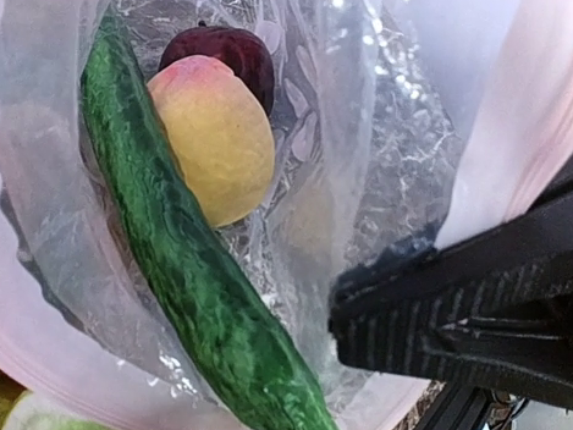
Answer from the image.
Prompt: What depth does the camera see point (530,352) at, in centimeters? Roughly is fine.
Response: Point (530,352) sits about 7 centimeters away.

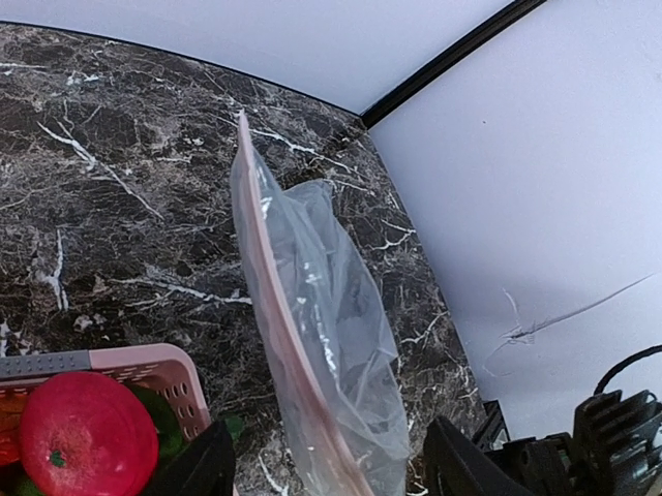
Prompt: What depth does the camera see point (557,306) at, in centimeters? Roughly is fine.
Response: Point (557,306) sits about 58 centimeters away.

